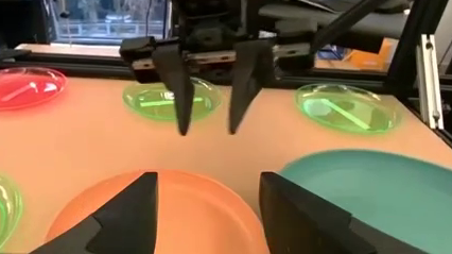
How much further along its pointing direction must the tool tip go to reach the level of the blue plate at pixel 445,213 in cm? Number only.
19.3
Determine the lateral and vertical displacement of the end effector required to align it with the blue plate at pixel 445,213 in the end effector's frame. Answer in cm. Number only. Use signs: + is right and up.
(25.7, -14.2)
